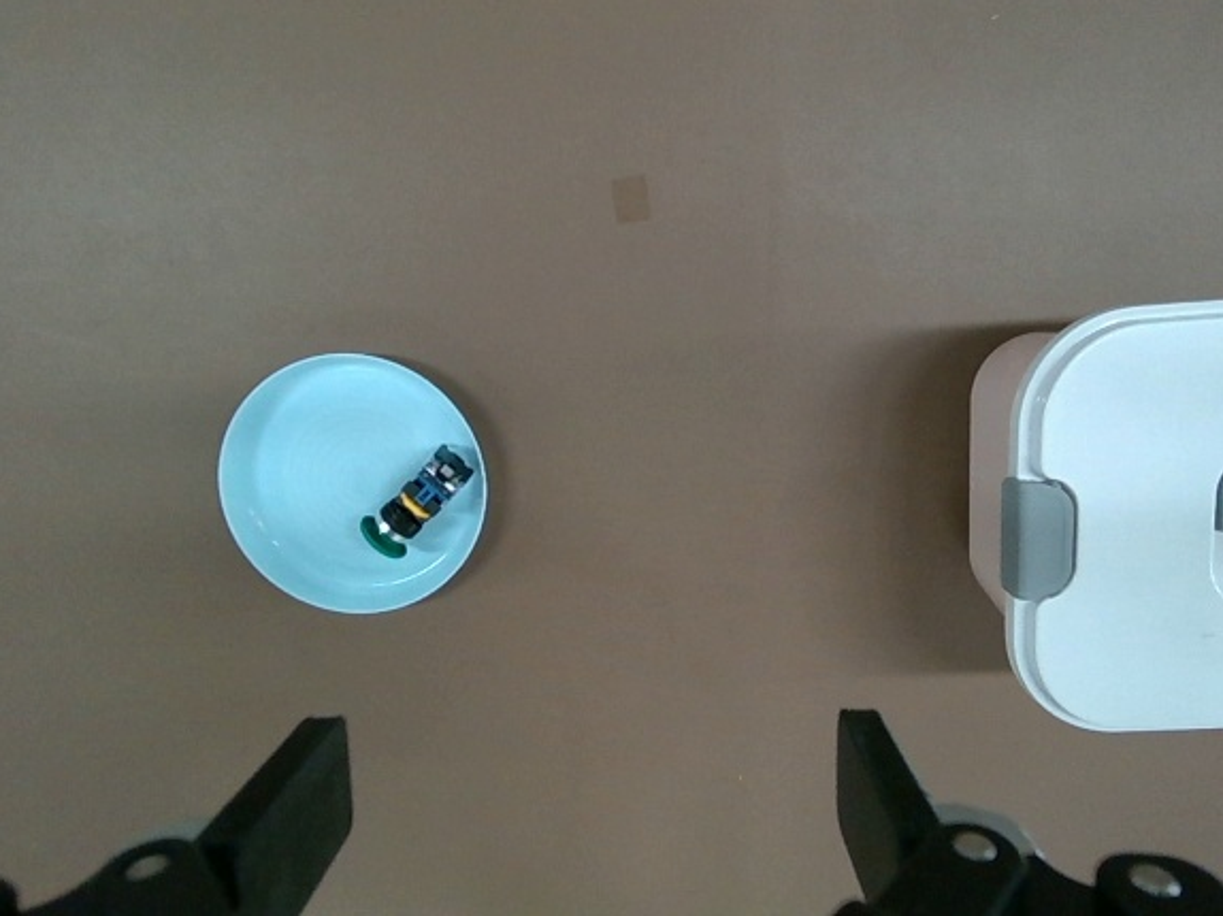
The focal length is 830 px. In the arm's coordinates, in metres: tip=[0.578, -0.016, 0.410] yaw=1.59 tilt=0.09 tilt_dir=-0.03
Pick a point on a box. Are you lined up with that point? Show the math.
Box: at (1175, 512)
Where the gripper would land: (638, 394)
Error right in the image: about 0.290 m
Error up in the image: about -0.046 m
Image right, in the arm's axes = (cos(yaw), sin(yaw)) = (cos(1.59), sin(1.59)) = (-0.019, 1.000)
Image up, in the arm's axes = (-sin(yaw), cos(yaw)) = (-1.000, -0.019)
Move = error right * image right + error up * image up = 0.290 * (-0.019, 1.000) + (-0.046) * (-1.000, -0.019) = (0.040, 0.291) m
Goal = tip + move = (0.578, -0.016) + (0.040, 0.291) = (0.618, 0.275) m
Length of the move = sqrt(0.040^2 + 0.291^2) = 0.294 m
Lined up (within 0.02 m)? 0.294 >= 0.02, so no
